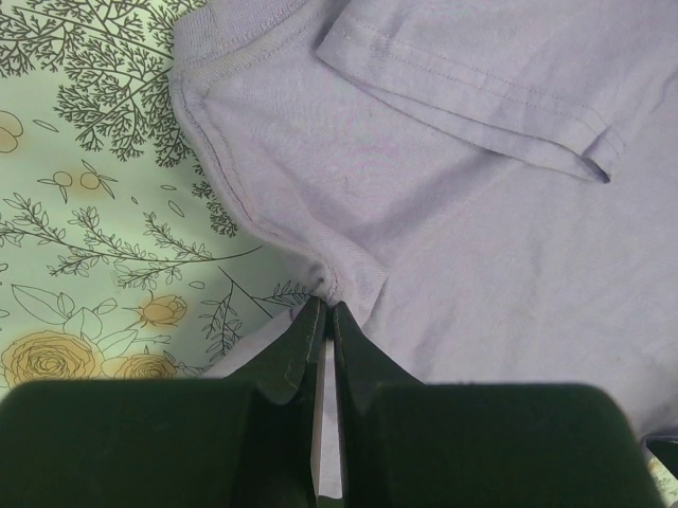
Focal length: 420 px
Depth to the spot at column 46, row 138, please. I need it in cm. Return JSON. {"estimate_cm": 14.7}
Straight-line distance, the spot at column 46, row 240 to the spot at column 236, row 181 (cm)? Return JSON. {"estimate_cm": 8.1}
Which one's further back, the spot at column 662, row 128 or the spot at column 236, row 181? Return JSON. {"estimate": "spot at column 662, row 128"}
